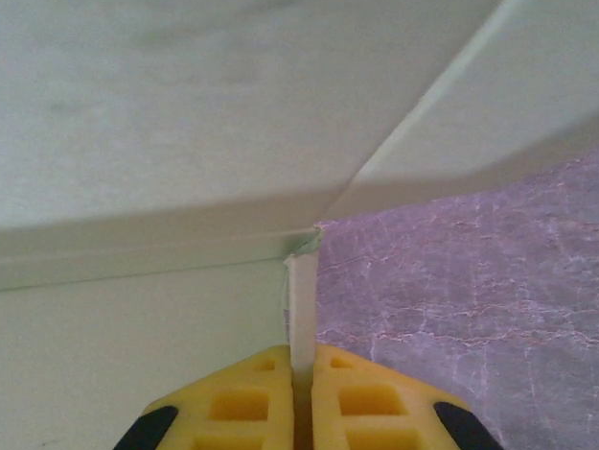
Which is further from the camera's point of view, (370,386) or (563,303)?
(563,303)

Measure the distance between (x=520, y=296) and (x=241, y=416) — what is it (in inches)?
8.57

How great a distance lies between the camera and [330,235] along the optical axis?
328mm

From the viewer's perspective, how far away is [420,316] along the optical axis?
25.5 cm

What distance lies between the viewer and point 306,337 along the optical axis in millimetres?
75

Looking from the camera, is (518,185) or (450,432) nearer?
(450,432)

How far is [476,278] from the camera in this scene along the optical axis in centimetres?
25.0

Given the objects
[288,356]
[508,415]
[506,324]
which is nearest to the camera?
[288,356]

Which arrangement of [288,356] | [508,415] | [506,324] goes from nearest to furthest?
[288,356], [508,415], [506,324]

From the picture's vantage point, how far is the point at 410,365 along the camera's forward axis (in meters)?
0.241

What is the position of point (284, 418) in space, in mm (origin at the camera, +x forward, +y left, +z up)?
(61, 3, -32)

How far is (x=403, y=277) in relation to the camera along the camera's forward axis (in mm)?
275

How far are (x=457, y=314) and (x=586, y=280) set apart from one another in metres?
0.075

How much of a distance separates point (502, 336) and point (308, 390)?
19.6 cm

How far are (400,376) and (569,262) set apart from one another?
0.214 metres

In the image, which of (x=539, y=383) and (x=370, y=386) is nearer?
(x=370, y=386)

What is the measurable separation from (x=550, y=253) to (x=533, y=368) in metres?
0.074

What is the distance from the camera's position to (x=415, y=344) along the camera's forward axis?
24.6 centimetres

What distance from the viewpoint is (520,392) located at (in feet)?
0.677

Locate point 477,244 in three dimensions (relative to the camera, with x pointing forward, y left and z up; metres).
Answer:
(0.262, -0.126, -0.013)

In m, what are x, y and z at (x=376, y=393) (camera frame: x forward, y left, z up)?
(0.072, -0.015, -0.033)

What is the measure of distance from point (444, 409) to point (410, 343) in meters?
0.198

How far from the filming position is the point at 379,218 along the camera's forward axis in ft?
1.028
